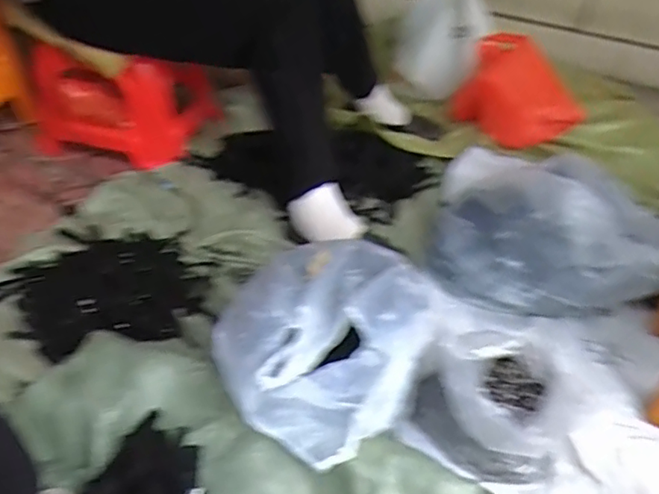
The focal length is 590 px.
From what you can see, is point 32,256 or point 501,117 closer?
point 32,256

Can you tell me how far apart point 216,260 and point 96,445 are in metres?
0.374

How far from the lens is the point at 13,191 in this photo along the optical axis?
115.0 cm

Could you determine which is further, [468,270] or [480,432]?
[468,270]

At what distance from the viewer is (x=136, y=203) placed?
113.5 cm

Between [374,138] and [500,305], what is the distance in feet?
1.553

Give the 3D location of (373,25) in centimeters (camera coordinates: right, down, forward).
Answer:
(11.1, -55.1, 146.3)

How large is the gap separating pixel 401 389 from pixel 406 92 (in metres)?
0.864

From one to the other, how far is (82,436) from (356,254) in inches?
17.00

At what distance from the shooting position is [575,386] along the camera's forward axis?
74.8 cm

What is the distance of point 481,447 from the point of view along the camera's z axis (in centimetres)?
72.3

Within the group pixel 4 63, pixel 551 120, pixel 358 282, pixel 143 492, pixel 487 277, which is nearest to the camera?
pixel 143 492

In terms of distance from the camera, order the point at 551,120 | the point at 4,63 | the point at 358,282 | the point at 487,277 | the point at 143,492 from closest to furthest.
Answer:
1. the point at 143,492
2. the point at 358,282
3. the point at 487,277
4. the point at 4,63
5. the point at 551,120

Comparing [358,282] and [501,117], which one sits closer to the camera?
[358,282]

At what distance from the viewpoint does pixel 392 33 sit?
1526 mm

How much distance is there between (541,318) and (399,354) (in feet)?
1.118

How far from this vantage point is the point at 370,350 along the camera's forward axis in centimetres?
76.0

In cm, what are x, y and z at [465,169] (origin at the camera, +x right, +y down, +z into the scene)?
(29.2, -16.8, 124.7)

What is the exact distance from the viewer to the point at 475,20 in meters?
1.399

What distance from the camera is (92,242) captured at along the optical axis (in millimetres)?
1045

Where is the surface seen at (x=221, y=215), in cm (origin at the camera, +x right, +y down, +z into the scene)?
(-20.5, -6.1, 114.1)

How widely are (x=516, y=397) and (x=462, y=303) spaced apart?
233 millimetres

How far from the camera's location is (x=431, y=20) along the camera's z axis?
1379 millimetres
